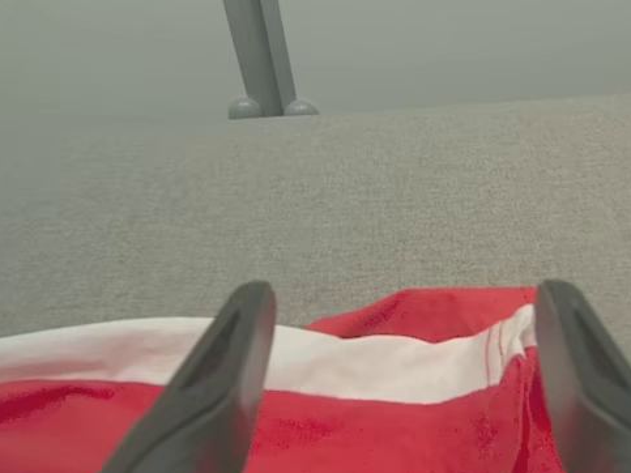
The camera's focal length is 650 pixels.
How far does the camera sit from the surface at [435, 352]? 19.4 cm
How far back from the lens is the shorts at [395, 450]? 16.9 cm
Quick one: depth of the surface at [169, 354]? 21.2 cm
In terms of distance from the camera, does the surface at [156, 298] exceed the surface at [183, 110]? No
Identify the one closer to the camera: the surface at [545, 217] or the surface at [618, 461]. The surface at [618, 461]
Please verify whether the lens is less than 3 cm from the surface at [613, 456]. No
